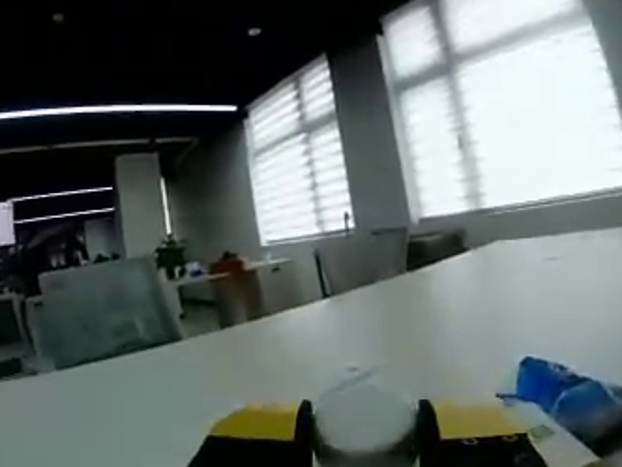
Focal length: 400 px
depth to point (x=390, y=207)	131.1 inches
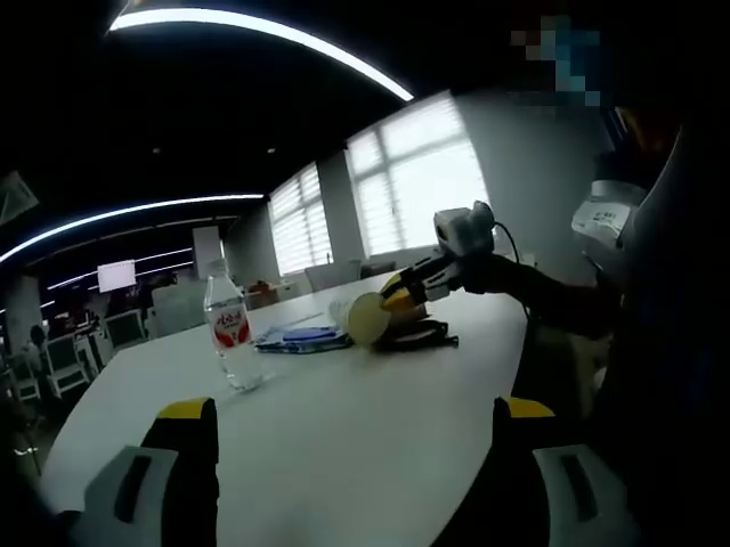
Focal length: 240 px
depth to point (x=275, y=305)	45.9 inches
